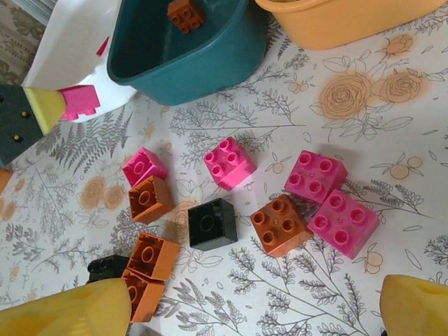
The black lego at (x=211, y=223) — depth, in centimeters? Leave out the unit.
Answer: 23.9
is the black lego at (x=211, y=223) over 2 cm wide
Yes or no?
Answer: yes
